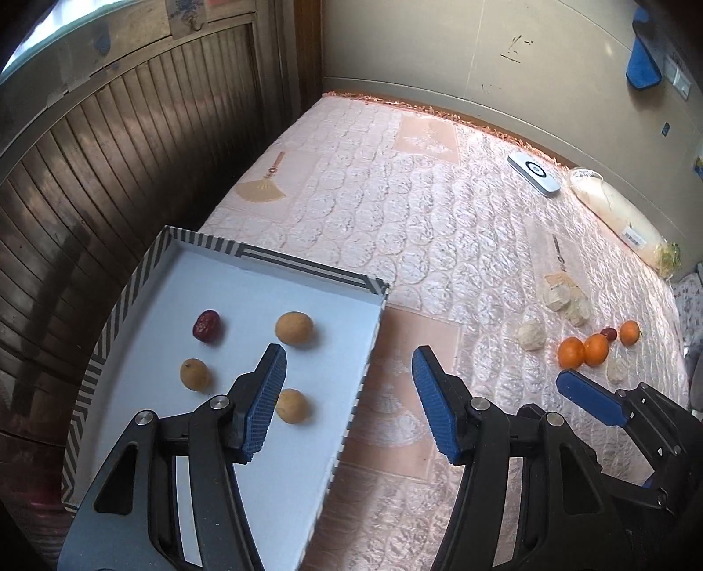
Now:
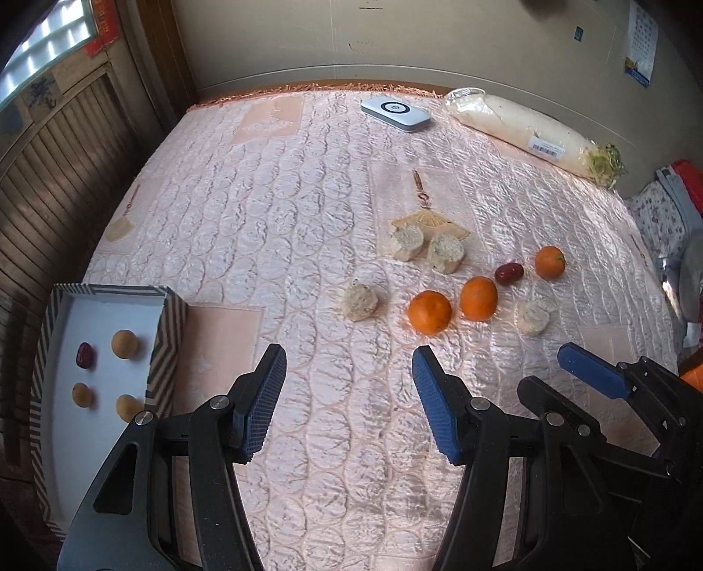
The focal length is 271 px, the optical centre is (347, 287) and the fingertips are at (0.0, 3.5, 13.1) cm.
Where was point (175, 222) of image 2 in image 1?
[348, 209]
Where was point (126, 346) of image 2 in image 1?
[302, 332]
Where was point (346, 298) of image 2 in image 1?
[526, 331]
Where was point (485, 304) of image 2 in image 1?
[602, 354]
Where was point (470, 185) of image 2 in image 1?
[586, 258]
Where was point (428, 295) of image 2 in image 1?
[576, 341]
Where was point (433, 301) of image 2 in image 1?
[579, 346]
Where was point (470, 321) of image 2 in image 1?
[587, 365]
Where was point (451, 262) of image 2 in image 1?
[584, 319]
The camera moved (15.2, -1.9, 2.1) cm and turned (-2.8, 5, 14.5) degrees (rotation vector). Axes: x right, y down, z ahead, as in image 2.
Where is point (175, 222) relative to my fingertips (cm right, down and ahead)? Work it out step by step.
In image 1: (348, 209)
Lens distortion: too large to triangulate
Estimated depth ≈ 25.9 cm
Right of the camera ≈ -19.7 cm
Down from the camera ≈ -7.4 cm
From the fingertips = (right, down, depth) - fingertips = (-19.7, -7.4, 25.9) - (0.0, 3.5, 13.1) = (-19.7, -10.9, 12.8) cm
Between the fingers? no
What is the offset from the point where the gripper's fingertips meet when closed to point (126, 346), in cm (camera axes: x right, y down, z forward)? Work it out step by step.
In image 1: (302, 332)
Lens distortion: too large to triangulate
Estimated depth ≈ 17.2 cm
Right of the camera ≈ -19.1 cm
Down from the camera ≈ 5.1 cm
From the fingertips = (right, down, depth) - fingertips = (-19.1, 5.1, 17.2) - (0.0, 3.5, 13.1) = (-19.1, 1.6, 4.1) cm
Between the fingers? no
